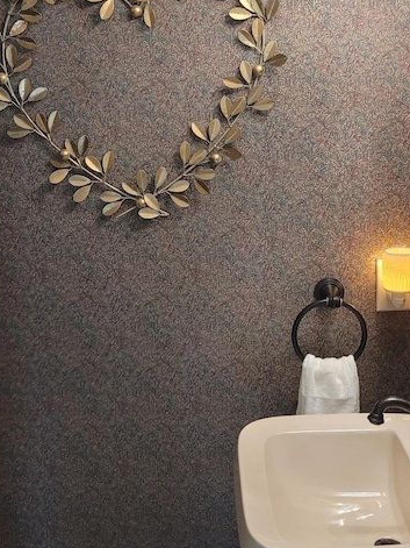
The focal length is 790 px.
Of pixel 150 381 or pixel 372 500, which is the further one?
pixel 150 381

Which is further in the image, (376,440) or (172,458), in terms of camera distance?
(172,458)

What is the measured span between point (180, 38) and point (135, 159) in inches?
12.1

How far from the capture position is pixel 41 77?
1884 mm

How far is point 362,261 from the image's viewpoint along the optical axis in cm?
198

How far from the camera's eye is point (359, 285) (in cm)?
199

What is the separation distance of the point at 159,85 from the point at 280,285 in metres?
0.57

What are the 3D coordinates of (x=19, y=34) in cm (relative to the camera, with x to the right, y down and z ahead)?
(-43, -56, 185)

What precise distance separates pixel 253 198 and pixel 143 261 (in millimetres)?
316

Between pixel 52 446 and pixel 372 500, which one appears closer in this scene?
pixel 372 500

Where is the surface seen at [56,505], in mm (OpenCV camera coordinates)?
(-391, 609, 2125)

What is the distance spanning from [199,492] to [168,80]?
3.49ft

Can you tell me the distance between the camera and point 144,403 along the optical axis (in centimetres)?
206

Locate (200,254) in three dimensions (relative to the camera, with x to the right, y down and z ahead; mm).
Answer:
(-11, -50, 1974)

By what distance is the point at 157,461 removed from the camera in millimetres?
2094

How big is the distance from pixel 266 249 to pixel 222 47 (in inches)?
19.7

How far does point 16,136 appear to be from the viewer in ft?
6.24

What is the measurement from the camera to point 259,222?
1954 millimetres

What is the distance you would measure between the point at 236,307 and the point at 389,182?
0.49m

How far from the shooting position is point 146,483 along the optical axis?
211cm

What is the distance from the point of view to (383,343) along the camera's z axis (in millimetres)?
2034
